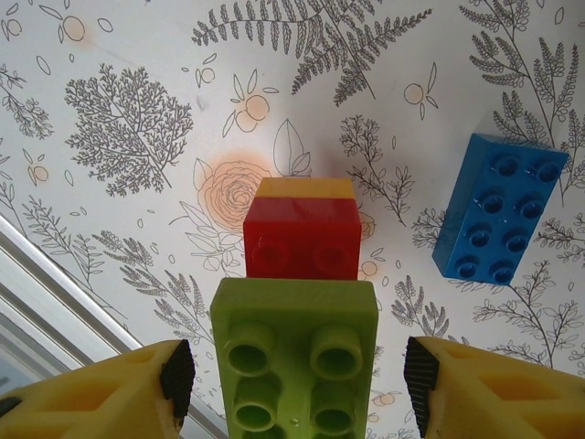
[request] Pick the farther one: the yellow-orange brick at (304, 187) or the red brick at (302, 240).
[reply] the yellow-orange brick
[request] how far away is the green brick at (294, 352) from the camera in this shot
[reply] 3.0 inches
[request] Which is farther from the spot the photo was taken from, the spot at (15, 322) or the spot at (44, 165)?
[reply] the spot at (15, 322)
